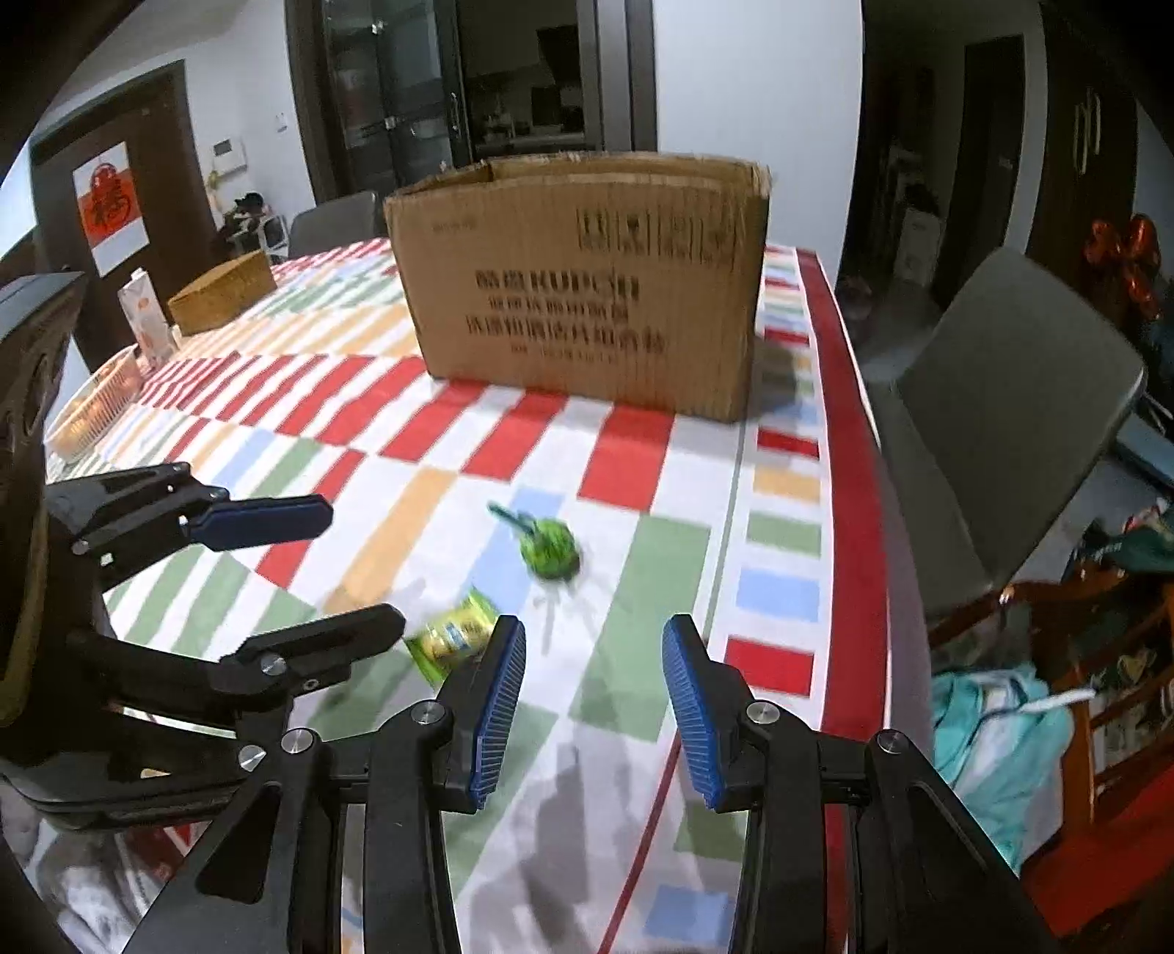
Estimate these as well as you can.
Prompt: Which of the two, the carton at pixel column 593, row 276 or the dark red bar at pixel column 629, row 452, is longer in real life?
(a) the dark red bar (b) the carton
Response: b

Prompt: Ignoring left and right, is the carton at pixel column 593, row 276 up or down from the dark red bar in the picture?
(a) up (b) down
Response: a

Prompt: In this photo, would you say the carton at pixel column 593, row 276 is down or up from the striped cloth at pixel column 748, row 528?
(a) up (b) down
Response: a

